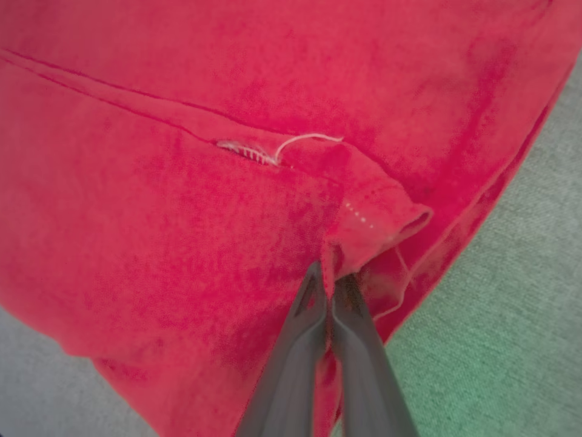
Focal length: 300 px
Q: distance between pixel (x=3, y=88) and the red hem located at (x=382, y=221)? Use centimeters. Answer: 17.8 centimeters
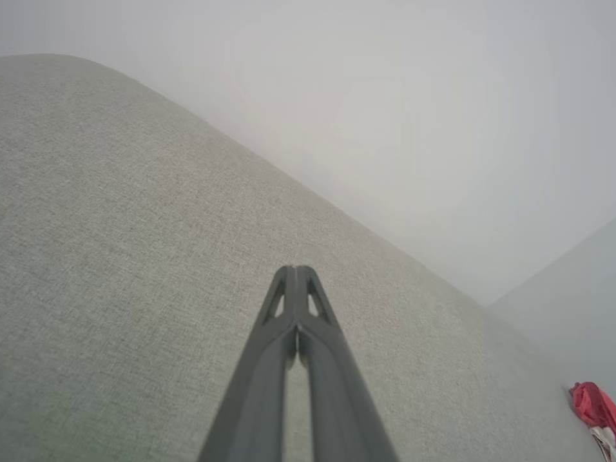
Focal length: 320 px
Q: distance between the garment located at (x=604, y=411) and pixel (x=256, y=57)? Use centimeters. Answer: 78.8 centimeters
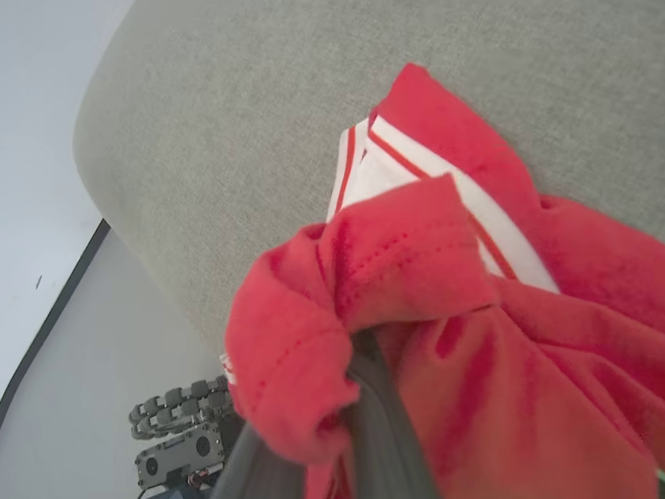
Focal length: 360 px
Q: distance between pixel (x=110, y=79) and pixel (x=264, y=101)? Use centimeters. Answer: 22.8 centimeters
